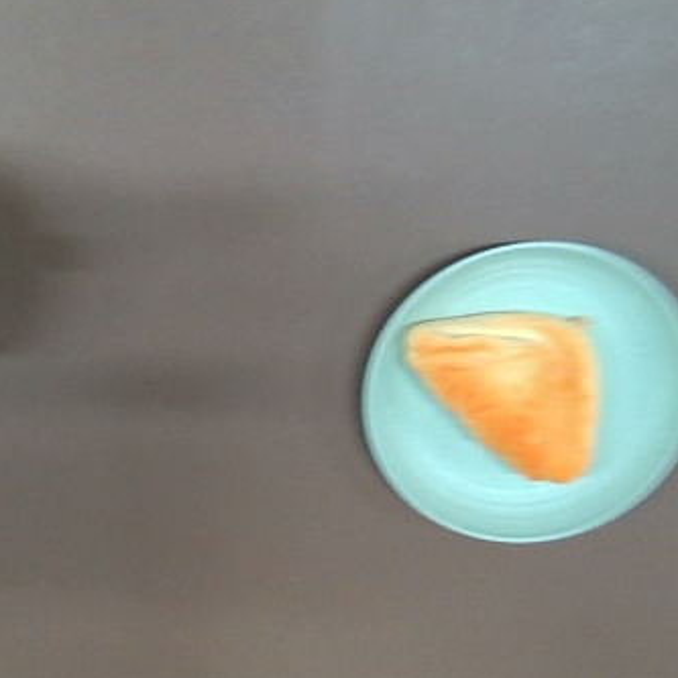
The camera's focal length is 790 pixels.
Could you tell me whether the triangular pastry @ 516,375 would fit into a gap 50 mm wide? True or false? false
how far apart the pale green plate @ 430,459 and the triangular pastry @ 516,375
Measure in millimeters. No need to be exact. 88 mm
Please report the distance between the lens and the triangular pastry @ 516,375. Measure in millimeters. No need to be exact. 466 mm
